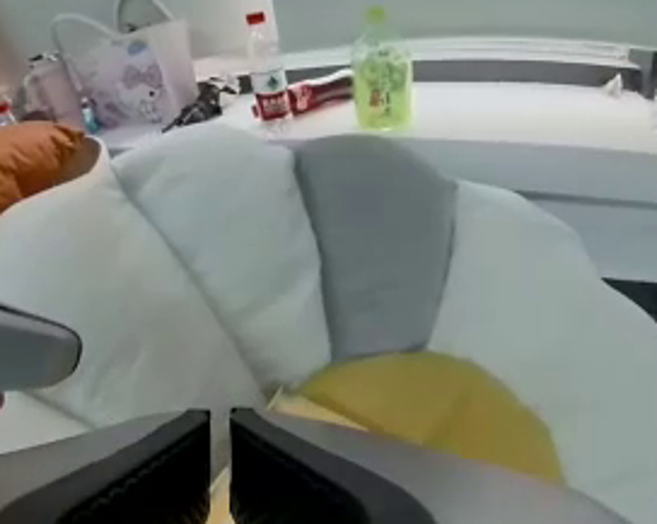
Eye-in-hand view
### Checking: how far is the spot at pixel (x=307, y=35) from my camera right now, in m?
0.641 m

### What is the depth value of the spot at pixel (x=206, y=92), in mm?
754 mm

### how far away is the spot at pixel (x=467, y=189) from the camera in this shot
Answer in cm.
52.4 cm

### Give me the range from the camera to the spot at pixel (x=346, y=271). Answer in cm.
46.4 cm

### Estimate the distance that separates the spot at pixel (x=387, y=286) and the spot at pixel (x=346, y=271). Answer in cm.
5.5 cm

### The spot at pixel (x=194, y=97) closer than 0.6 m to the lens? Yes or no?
No

